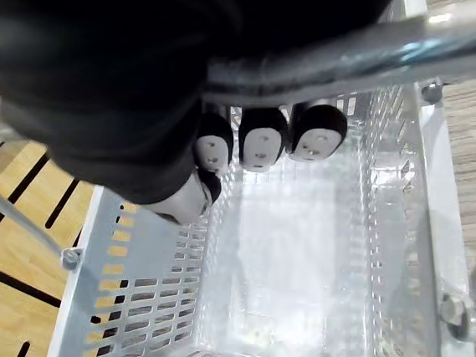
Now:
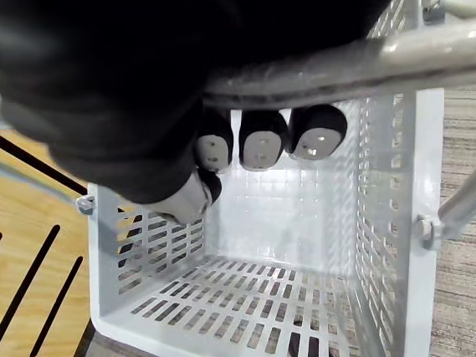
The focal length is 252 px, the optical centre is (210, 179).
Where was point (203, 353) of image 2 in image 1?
out of view
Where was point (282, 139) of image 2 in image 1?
on the gripper
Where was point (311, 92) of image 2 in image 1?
on the gripper
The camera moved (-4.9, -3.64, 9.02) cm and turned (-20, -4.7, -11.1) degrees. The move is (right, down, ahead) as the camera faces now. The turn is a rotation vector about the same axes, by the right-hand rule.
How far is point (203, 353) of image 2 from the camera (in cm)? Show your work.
Same point in image 1: out of view, so can't triangulate
Estimated depth ≈ 21.4 cm
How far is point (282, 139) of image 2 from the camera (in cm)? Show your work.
Same point in image 1: it moves with the camera, so can't triangulate
Estimated depth ≈ 8.7 cm
